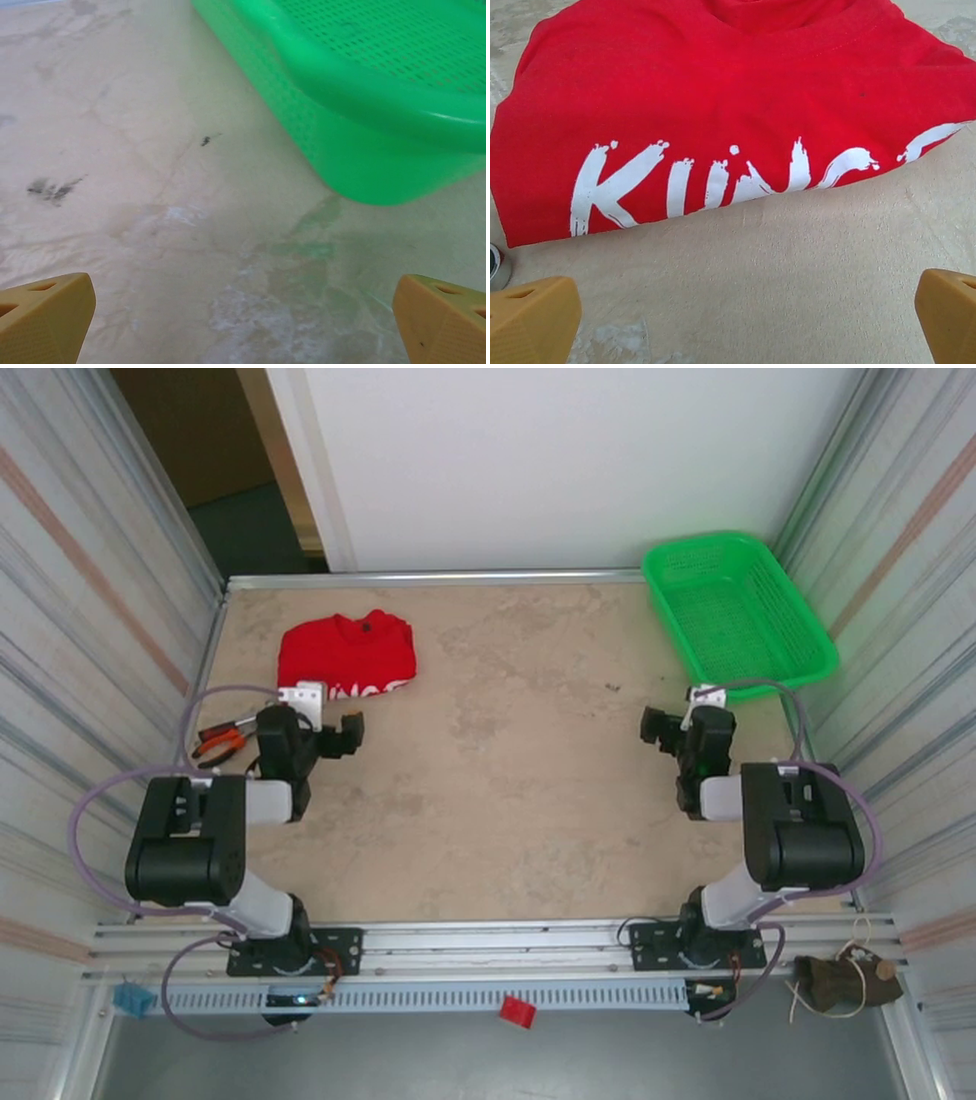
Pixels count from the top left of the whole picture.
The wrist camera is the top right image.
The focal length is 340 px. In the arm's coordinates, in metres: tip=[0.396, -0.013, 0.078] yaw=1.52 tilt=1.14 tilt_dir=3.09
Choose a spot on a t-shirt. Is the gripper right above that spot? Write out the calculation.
T-shirt: pixel (727, 97)
Going straight down, the gripper lands at: (742, 339)
Gap right in the image: about -0.008 m
Gap up in the image: about 0.108 m
Image right, in the arm's axes = (cos(yaw), sin(yaw)) = (cos(1.52), sin(1.52)) = (0.051, 0.999)
Image up, in the arm's axes = (-sin(yaw), cos(yaw)) = (-0.999, 0.051)
Move = gap right * image right + gap up * image up = -0.008 * (0.051, 0.999) + 0.108 * (-0.999, 0.051) = (-0.108, -0.002) m
Goal = tip + move = (0.396, -0.013) + (-0.108, -0.002) = (0.288, -0.015) m
Length of the move = sqrt((-0.108)^2 + (-0.002)^2) = 0.108 m
Lined up (within 0.02 m)? 0.108 >= 0.02, so no
